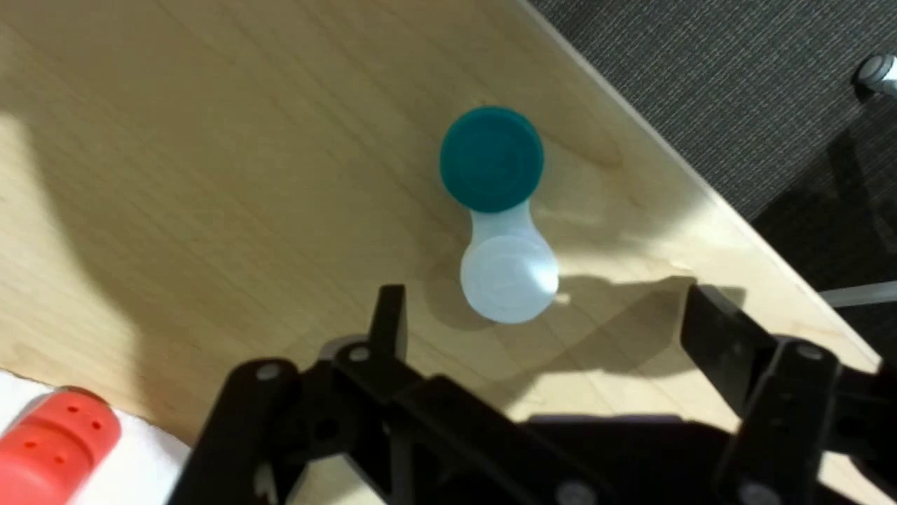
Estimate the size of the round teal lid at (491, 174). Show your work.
Real size ≈ 2.9 cm
Opposite edges: (491, 106), (491, 212)
Apparent size = 212 - 106 = 106 px
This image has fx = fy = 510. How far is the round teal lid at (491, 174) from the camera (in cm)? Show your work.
Distance = focal length * real size / apparent size = 510 * 2.9 / 106 = 14.0 cm
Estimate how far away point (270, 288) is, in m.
0.182
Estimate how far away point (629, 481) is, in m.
0.082
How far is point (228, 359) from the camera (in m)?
0.195
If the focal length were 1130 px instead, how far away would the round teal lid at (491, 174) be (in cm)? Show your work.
Distance = focal length * real size / apparent size = 1130 * 2.9 / 106 = 30.9 cm
